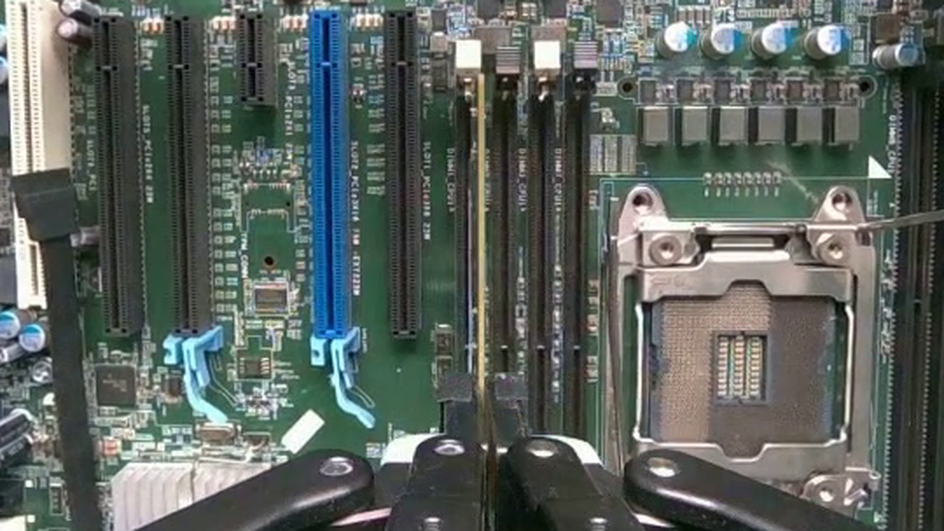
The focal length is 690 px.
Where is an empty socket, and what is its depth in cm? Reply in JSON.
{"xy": [736, 353], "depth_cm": 19.5}
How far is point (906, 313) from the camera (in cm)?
18.9
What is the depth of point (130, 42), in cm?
19.4
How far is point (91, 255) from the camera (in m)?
0.202
